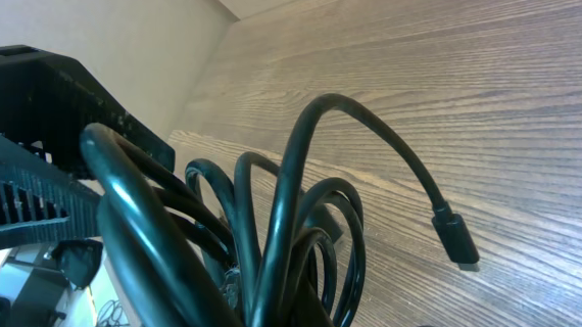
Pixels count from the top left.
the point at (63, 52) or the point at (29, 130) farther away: point at (63, 52)
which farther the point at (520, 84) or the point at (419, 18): point at (419, 18)
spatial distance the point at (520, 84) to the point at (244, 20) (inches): 31.0
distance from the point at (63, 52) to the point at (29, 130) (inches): 31.0
